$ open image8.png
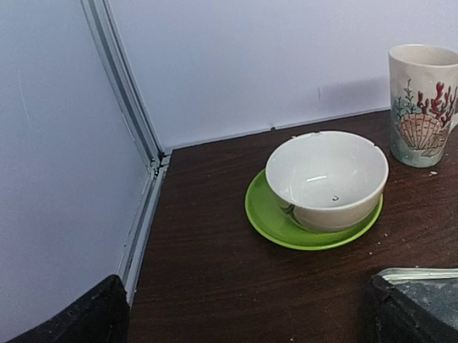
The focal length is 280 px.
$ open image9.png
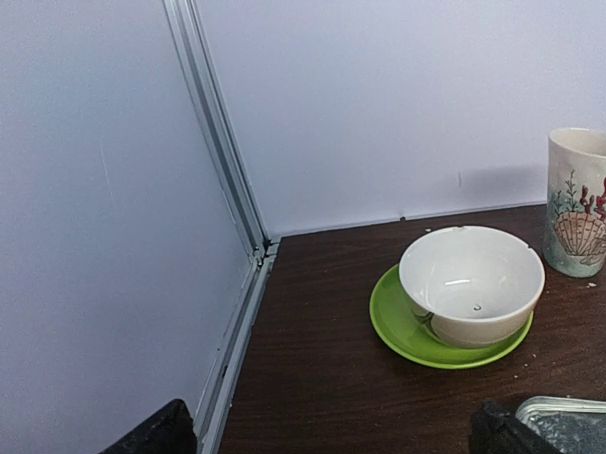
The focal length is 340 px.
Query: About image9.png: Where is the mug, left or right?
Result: right
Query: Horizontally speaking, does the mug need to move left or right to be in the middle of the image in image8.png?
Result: left
